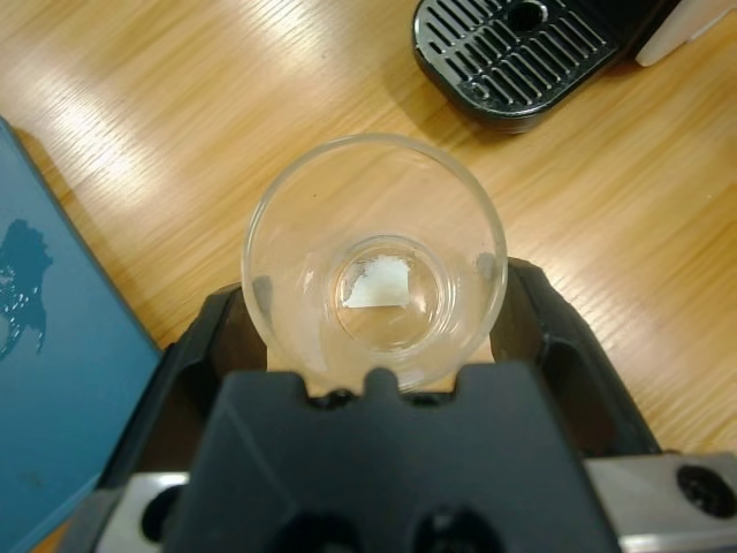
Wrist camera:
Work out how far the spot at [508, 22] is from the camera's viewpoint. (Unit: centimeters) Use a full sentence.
The camera is separated from the spot at [508, 22] by 16.0 centimeters.

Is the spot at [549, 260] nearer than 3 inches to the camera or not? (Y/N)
N

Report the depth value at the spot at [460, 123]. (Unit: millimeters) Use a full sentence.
Along the camera's viewing axis, the spot at [460, 123] is 181 millimeters out.

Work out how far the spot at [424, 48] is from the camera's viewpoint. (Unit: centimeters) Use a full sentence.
The estimated depth of the spot at [424, 48] from the camera is 16.1 centimeters.

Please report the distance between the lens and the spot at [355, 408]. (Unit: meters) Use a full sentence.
Measured from the camera, the spot at [355, 408] is 0.054 meters away.

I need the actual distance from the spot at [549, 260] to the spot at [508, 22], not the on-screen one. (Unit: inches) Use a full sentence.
The vector from the spot at [549, 260] to the spot at [508, 22] has a length of 4.5 inches.

